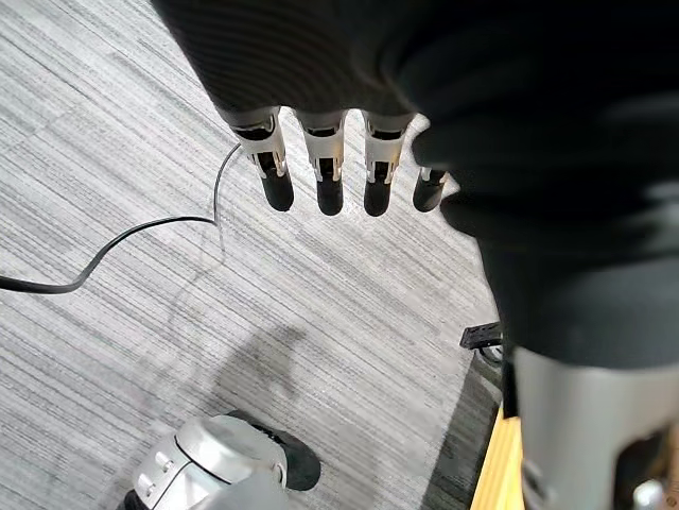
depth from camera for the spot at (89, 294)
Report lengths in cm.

Roughly 51.3 cm from the viewpoint.

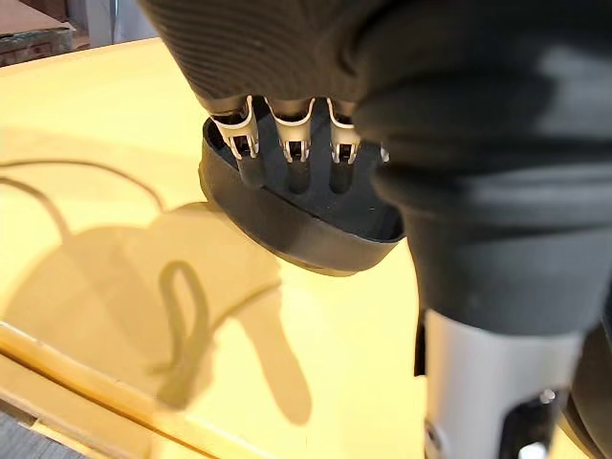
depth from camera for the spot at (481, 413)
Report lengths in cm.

Roughly 6.1 cm from the viewpoint.

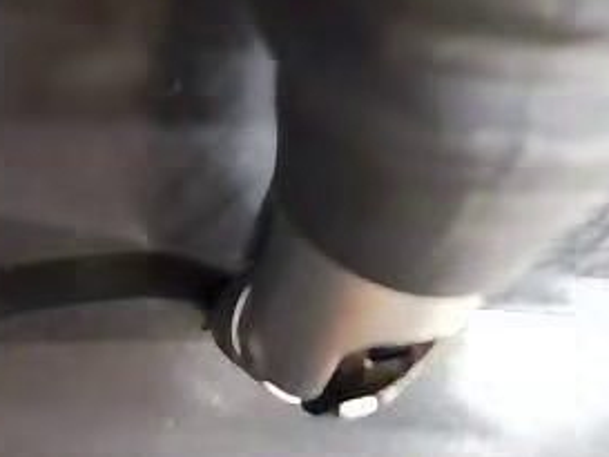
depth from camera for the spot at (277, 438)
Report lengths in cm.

Roughly 11.5 cm from the viewpoint.

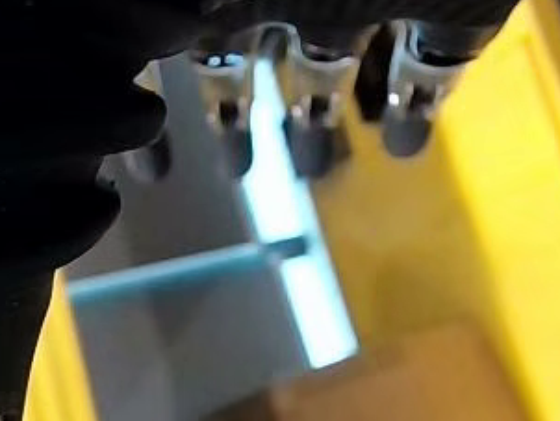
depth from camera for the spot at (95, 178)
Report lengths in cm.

Roughly 7.1 cm from the viewpoint.

